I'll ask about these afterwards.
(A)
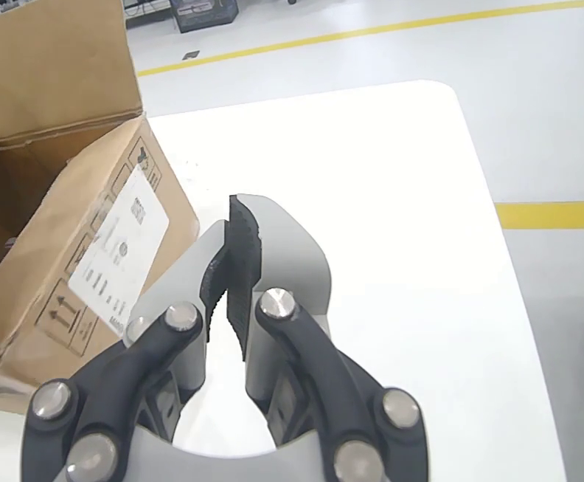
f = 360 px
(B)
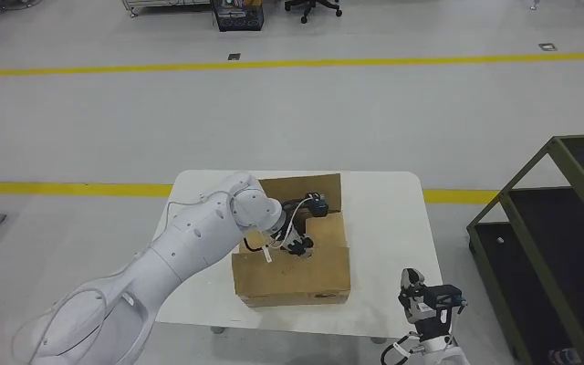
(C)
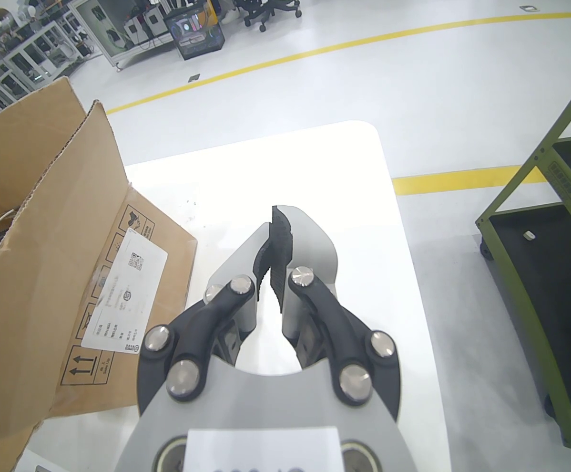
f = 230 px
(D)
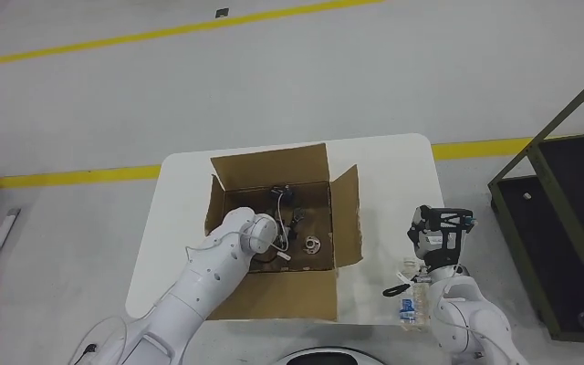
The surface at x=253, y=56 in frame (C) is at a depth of 2.0 m.
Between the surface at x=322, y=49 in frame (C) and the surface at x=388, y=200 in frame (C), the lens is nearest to the surface at x=388, y=200 in frame (C).
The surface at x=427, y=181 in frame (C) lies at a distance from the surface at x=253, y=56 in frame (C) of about 1.9 m.
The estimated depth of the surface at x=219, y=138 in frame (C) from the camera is 1.5 m.
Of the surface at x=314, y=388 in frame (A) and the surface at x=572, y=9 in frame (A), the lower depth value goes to the surface at x=314, y=388 in frame (A).
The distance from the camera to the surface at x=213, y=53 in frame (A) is 2.3 m.
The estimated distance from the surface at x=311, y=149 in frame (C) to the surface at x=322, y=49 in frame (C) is 1.9 m.
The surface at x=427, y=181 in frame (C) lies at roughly 1.0 m from the camera.
